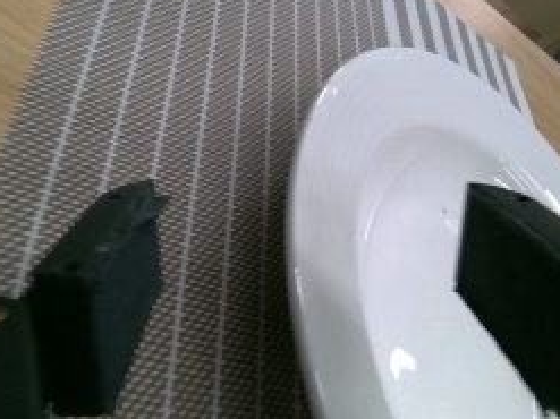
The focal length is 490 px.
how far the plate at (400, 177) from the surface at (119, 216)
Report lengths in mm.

131 mm

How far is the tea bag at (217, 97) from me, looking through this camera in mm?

not in this picture

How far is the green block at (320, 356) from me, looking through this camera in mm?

green block not visible

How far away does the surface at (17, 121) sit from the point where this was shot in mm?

119 mm

